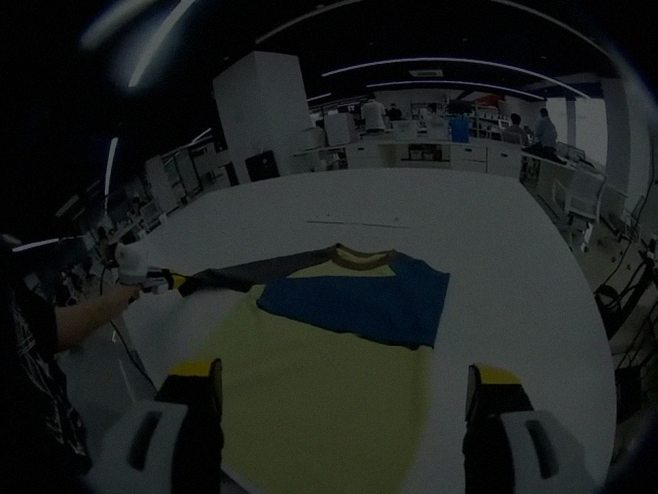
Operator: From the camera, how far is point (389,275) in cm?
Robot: 36.9 cm.
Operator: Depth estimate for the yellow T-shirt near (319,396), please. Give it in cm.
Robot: 22.2 cm.
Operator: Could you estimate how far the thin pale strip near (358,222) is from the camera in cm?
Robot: 56.3 cm.
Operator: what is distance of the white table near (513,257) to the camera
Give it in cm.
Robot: 33.8 cm.
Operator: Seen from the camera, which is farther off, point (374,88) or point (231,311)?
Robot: Point (374,88).
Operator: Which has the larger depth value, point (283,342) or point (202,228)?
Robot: Point (202,228).
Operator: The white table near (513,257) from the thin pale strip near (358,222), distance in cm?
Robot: 39.1 cm.
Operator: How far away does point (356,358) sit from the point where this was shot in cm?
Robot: 25.8 cm.
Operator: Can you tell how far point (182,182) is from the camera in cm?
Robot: 468.4 cm.
